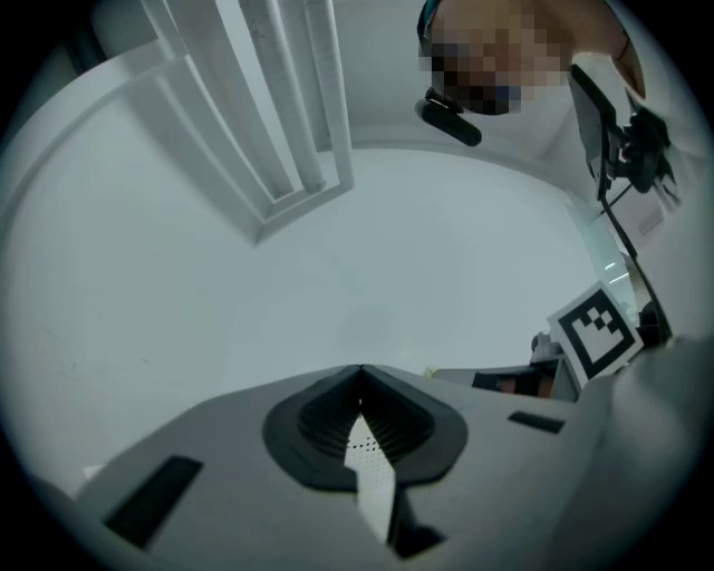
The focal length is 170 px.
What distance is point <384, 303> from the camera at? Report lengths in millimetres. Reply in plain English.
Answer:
I'd say 673 millimetres.
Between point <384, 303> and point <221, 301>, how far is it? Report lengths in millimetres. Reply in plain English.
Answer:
Best guess: 720 millimetres.
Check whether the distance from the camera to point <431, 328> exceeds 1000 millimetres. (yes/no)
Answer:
No
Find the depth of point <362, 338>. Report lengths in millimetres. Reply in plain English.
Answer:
632 millimetres, roughly.
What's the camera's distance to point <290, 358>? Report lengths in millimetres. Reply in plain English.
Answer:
About 621 millimetres from the camera.
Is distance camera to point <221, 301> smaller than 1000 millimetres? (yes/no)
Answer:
Yes
